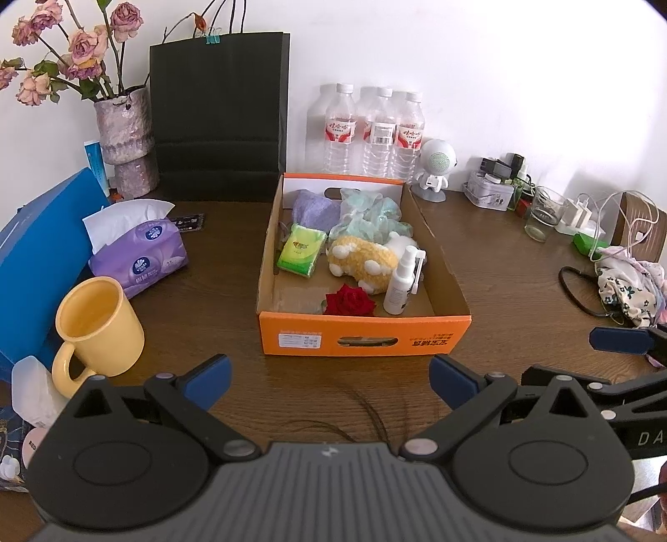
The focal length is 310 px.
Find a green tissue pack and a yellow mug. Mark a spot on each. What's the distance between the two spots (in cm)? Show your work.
Green tissue pack: at (304, 243), depth ≈ 43.1 cm
Yellow mug: at (116, 343), depth ≈ 27.4 cm
Difference across the image ≈ 22.7 cm
Depth difference = 43.1 − 27.4 = 15.7 cm
Distance = √(difference across the image² + depth difference²) = √(22.7² + 15.7²) = 27.6 cm
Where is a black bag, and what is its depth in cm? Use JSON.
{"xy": [219, 98], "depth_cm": 45.0}
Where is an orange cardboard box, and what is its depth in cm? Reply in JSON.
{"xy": [434, 320], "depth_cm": 30.9}
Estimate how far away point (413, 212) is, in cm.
50.4
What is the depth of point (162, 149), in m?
0.507
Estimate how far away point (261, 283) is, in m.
0.331
